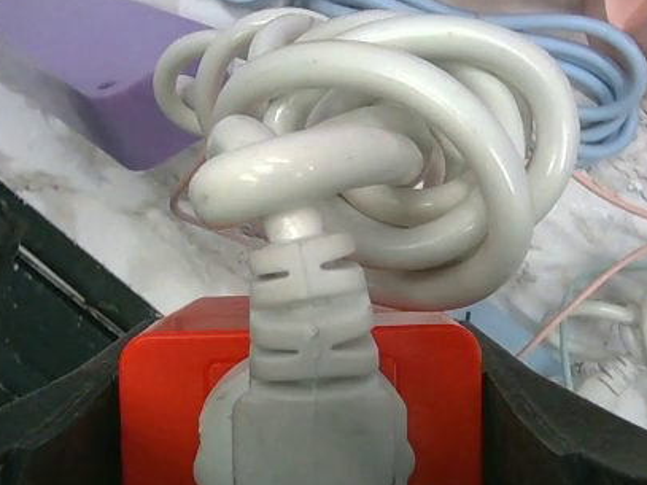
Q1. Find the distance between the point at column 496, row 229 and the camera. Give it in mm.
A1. Around 100 mm.

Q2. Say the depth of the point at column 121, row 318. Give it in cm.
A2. Around 35.0 cm.

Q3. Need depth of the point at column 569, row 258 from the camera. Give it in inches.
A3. Around 12.8 in.

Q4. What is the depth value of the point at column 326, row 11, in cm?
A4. Around 29.3 cm.

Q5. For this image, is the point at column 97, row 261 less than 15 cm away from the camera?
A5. No.

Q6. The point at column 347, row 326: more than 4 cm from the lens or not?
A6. Yes.

